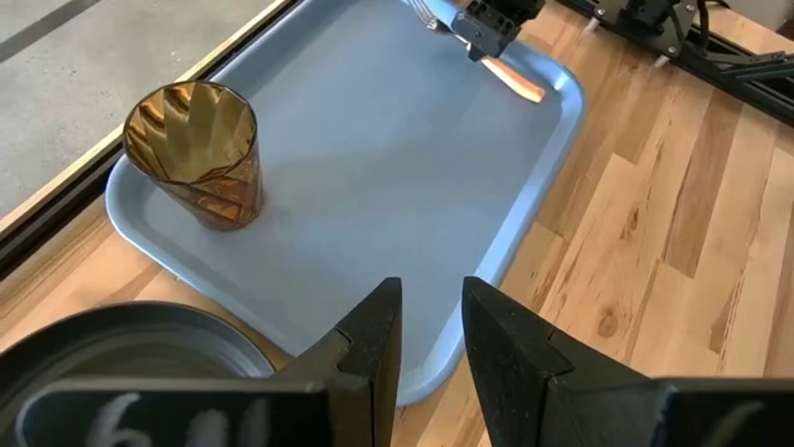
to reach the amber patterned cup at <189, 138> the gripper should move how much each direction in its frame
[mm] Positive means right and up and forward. [-182, 12, 233]
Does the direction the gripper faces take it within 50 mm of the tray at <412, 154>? Yes
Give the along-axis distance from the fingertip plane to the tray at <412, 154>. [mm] 342
